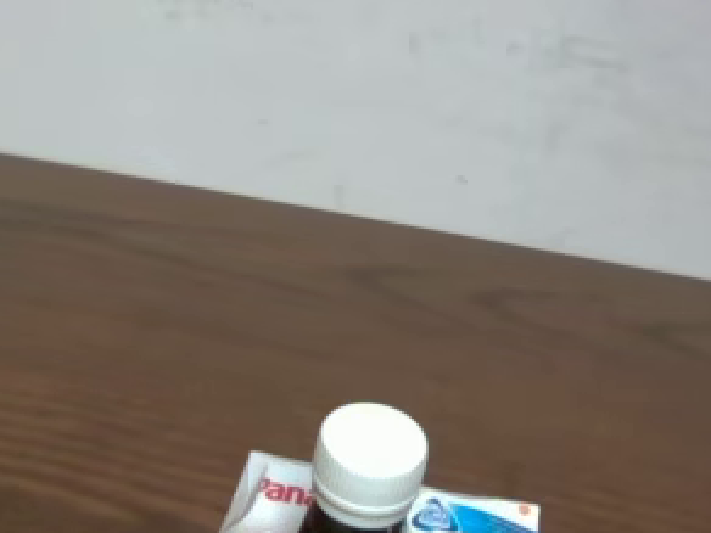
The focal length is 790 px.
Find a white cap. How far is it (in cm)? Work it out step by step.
Location: (371, 449)
Opposite edges: (354, 523), (383, 405)
Size in the image = √((383 − 354)² + (523 − 405)²) = 122 px
True size ≈ 3.4 cm
Distance from the camera = focal length × true size / size in the image = 790 × 3.4 / 122 = 22.0 cm
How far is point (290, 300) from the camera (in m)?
0.496
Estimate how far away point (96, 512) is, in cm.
32.6
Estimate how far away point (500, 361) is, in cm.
46.9
